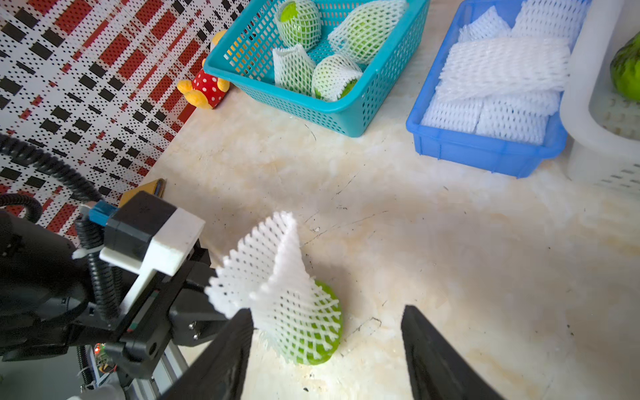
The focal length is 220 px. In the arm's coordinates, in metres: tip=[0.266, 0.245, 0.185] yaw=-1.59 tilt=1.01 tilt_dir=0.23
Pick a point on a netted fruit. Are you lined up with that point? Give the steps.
Netted fruit: at (312, 329)
Where the gripper would land, going straight down: (384, 326)
Error right in the picture ≈ -0.058 m
Error up in the picture ≈ -0.003 m
Picture right, in the arm's axes = (cos(yaw), sin(yaw)) = (cos(-1.59), sin(-1.59)) = (-0.019, -1.000)
Picture up, in the arm's axes = (-sin(yaw), cos(yaw)) = (1.000, -0.019)
Move = error right × picture right + error up × picture up = -0.058 × (-0.019, -1.000) + (-0.003) × (1.000, -0.019) = (-0.002, 0.058) m
New position = tip + move = (0.266, 0.245) + (-0.002, 0.058) = (0.264, 0.303) m
Length of the move = √((-0.002)² + 0.058²) = 0.058 m
Lined up (within 0.02 m)? 0.058 ≥ 0.02, so no
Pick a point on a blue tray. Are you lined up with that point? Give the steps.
Blue tray: at (485, 152)
Where the gripper would land, going straight down: (384, 326)
Error right in the picture ≈ 0.126 m
Error up in the picture ≈ 0.146 m
Picture right, in the arm's axes = (cos(yaw), sin(yaw)) = (cos(-1.59), sin(-1.59)) = (-0.019, -1.000)
Picture up, in the arm's axes = (-sin(yaw), cos(yaw)) = (1.000, -0.019)
Move = error right × picture right + error up × picture up = 0.126 × (-0.019, -1.000) + 0.146 × (1.000, -0.019) = (0.144, -0.129) m
New position = tip + move = (0.266, 0.245) + (0.144, -0.129) = (0.410, 0.116) m
Length of the move = √(0.144² + (-0.129)²) = 0.193 m
Lined up (within 0.02 m)? 0.193 ≥ 0.02, so no
